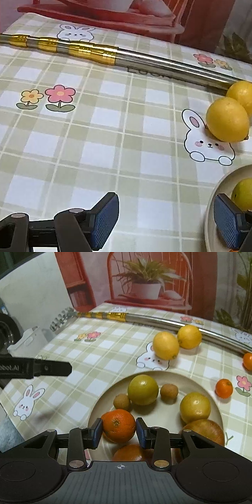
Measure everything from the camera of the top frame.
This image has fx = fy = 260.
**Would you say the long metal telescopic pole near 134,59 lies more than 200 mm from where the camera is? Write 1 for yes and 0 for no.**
1

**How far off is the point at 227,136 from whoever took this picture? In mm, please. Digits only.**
318

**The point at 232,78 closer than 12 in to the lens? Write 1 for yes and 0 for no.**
0

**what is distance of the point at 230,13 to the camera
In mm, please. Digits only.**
660

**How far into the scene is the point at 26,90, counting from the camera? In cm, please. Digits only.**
35.1

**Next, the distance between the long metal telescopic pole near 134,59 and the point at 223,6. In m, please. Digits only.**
0.412

